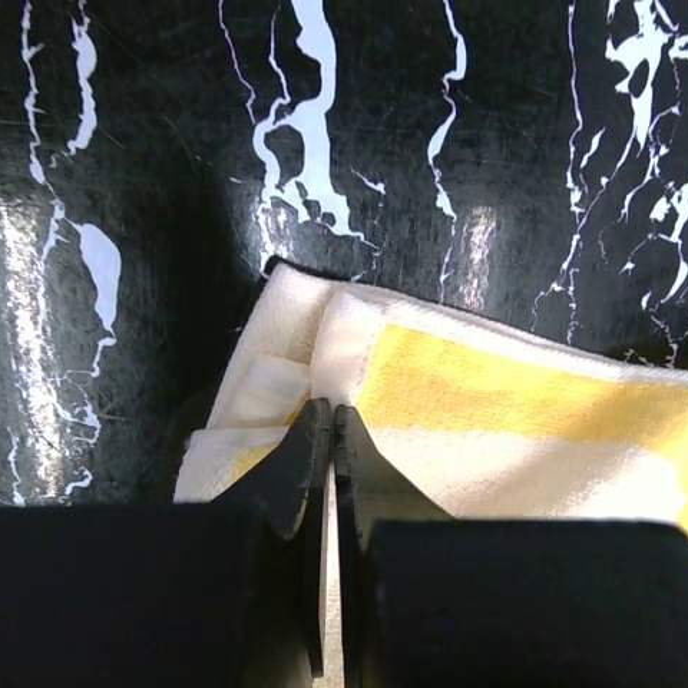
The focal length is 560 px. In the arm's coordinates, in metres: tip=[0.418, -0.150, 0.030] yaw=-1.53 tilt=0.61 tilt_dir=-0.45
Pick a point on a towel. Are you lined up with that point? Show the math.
Towel: at (509, 423)
Where the gripper would land if lowered straight down: (315, 394)
Gap right in the picture ≈ 0.063 m
Gap up in the picture ≈ -0.016 m
Picture right, in the arm's axes = (cos(yaw), sin(yaw)) = (cos(-1.53), sin(-1.53)) = (0.041, -0.999)
Picture up, in the arm's axes = (-sin(yaw), cos(yaw)) = (0.999, 0.041)
Move = gap right × picture right + gap up × picture up = 0.063 × (0.041, -0.999) + (-0.016) × (0.999, 0.041) = (-0.013, -0.064) m
New position = tip + move = (0.418, -0.150) + (-0.013, -0.064) = (0.405, -0.214) m
Length of the move = √((-0.013)² + (-0.064)²) = 0.065 m
Lined up (within 0.02 m)? 0.065 ≥ 0.02, so no
